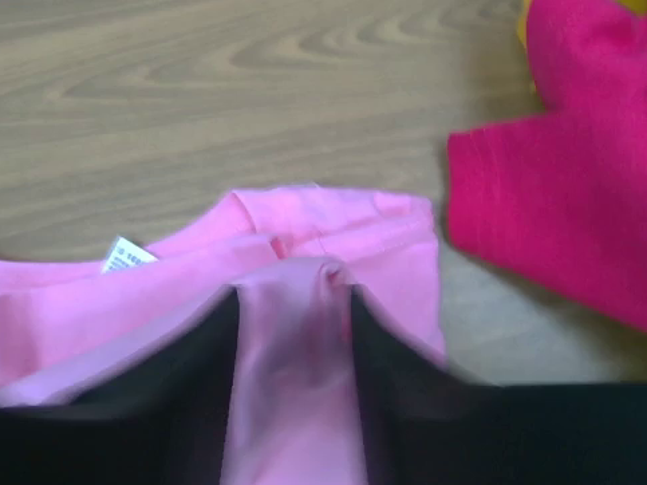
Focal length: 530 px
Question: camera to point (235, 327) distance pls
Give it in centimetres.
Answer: Maybe 13.9 cm.

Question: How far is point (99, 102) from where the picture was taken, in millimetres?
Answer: I'd say 269 mm.

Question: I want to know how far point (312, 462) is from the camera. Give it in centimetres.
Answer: That's 21.3 cm.

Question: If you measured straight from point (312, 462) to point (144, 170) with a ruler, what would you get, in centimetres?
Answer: Looks like 16.0 cm.

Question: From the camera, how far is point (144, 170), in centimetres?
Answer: I'd say 26.3 cm.

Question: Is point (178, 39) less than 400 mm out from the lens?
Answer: Yes.

